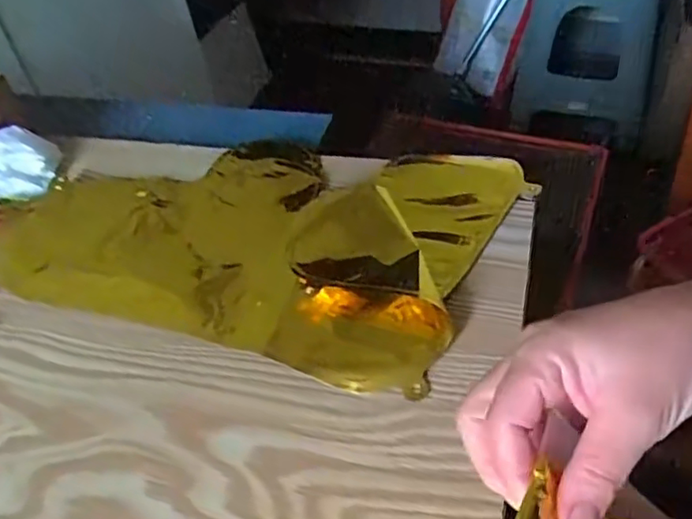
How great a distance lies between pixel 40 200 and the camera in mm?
547

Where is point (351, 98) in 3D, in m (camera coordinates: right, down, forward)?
(0.005, -0.142, 0.548)

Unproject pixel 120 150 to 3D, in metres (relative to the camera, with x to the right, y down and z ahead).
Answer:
(-0.219, -0.106, 0.615)

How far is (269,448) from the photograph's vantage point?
1.183 ft

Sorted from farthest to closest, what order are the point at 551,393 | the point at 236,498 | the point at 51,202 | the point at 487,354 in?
1. the point at 51,202
2. the point at 487,354
3. the point at 236,498
4. the point at 551,393

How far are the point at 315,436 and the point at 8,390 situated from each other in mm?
209

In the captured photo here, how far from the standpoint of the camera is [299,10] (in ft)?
1.540

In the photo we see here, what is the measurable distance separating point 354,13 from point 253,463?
0.320 meters

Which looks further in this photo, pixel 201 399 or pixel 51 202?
pixel 51 202

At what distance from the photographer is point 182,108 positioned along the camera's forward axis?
598 millimetres

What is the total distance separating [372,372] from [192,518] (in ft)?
0.420

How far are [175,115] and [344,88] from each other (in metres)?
0.174

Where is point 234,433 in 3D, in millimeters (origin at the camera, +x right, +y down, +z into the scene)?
(-65, 103, 371)

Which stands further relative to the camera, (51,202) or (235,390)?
(51,202)

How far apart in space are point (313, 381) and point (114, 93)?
36.1 centimetres

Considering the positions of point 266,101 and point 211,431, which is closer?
point 211,431

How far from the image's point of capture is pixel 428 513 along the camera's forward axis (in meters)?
0.318

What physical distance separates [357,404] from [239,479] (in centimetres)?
7.9

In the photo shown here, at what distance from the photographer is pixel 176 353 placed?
41.9 centimetres

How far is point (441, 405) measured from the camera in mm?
362

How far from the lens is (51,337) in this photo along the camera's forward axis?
1.470 feet

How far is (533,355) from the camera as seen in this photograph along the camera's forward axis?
255 millimetres

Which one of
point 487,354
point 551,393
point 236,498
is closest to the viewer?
point 551,393
